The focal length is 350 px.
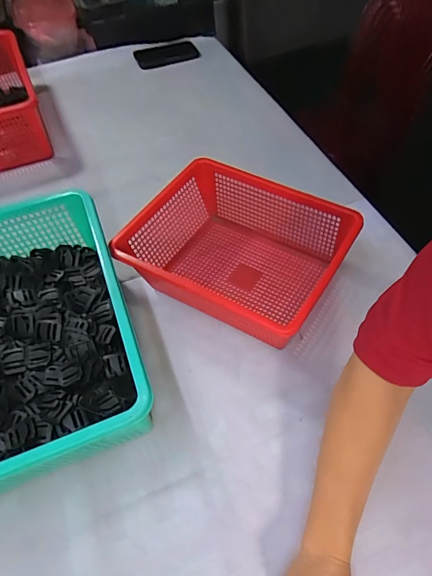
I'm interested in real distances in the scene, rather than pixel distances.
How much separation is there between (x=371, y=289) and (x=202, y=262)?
287 millimetres

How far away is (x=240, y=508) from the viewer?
378 mm

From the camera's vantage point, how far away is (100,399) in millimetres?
443

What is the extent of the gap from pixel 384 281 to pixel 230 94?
2.038ft

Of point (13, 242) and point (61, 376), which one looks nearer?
point (61, 376)

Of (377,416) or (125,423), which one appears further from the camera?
(125,423)

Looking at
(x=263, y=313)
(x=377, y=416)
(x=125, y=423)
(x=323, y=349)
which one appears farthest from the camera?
(x=263, y=313)

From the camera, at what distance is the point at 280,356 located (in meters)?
0.506

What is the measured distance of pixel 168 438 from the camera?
454 millimetres

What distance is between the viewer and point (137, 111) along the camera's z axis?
96.0cm

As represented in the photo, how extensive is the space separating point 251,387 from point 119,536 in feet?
0.787

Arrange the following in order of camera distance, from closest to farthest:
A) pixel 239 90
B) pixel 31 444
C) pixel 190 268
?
pixel 31 444 → pixel 190 268 → pixel 239 90

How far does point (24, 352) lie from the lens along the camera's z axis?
0.491m

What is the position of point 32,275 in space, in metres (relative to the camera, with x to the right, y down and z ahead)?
(-0.258, -0.008, 0.581)

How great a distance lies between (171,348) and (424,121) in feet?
4.625

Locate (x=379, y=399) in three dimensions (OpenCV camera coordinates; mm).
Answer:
(152, 104, 296)

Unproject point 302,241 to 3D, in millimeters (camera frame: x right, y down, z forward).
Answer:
(149, -71, 602)

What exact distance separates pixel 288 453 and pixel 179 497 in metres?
0.144

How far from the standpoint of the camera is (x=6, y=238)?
60.2 centimetres

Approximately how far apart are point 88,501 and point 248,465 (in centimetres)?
19.9

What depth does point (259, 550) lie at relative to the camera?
0.346 meters

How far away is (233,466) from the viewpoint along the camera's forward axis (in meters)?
0.416

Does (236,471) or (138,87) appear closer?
(236,471)
